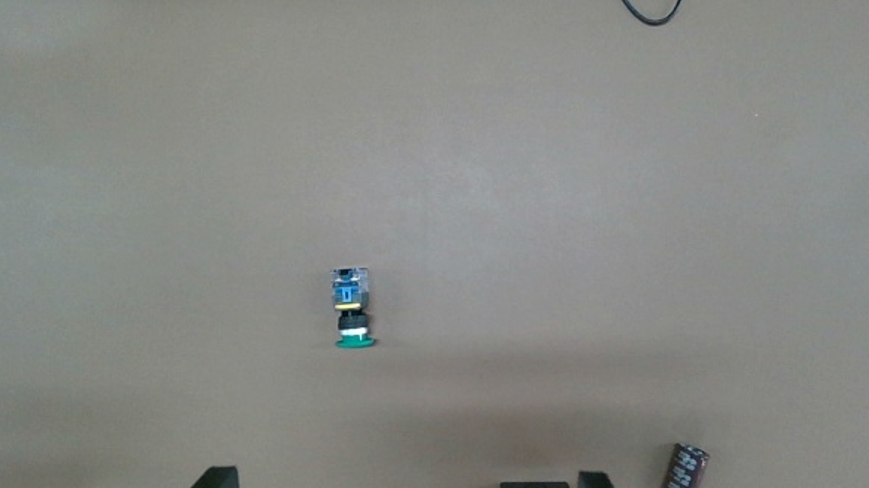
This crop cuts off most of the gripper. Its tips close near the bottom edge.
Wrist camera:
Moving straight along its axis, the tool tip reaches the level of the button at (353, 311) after 41.7 cm.
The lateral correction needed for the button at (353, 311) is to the left.
